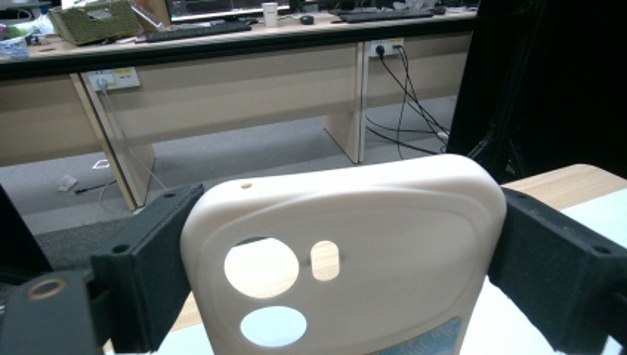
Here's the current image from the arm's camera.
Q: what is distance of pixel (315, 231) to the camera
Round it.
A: 8 centimeters.
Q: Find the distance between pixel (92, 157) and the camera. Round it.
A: 208 centimeters.
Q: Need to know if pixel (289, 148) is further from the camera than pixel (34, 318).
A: Yes.
